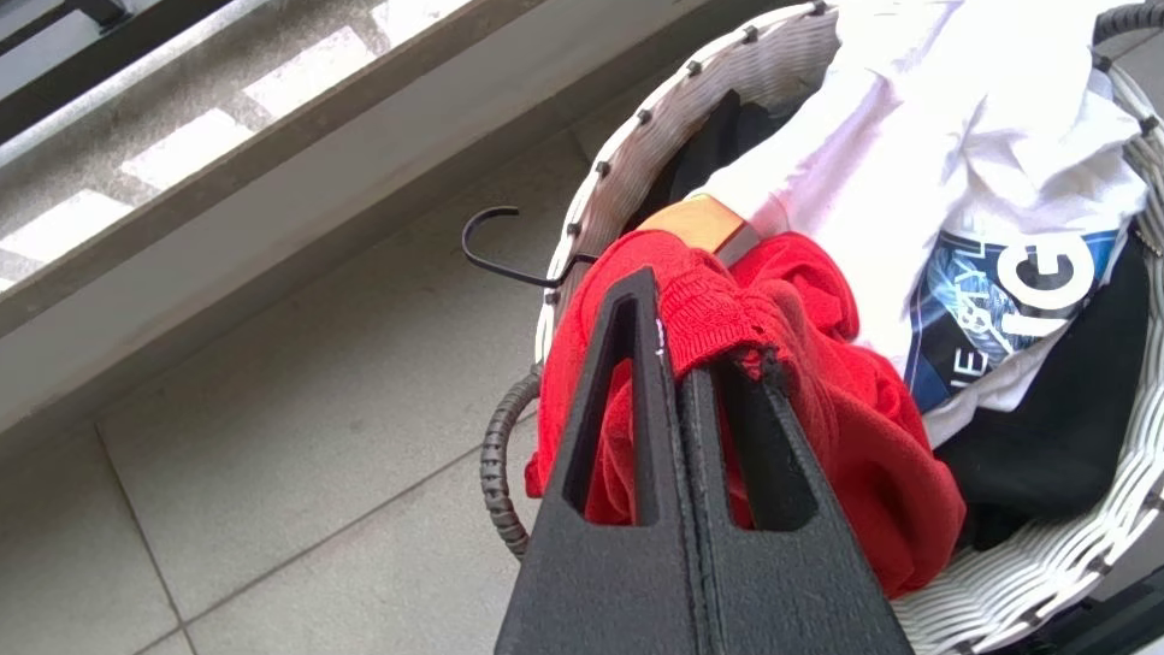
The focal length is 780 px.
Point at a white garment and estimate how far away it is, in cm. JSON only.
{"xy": [956, 134], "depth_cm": 42.0}
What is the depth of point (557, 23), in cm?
63.1
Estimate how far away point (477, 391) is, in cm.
79.6
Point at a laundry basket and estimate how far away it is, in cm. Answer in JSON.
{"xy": [998, 591], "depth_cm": 42.8}
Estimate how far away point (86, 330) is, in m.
0.680
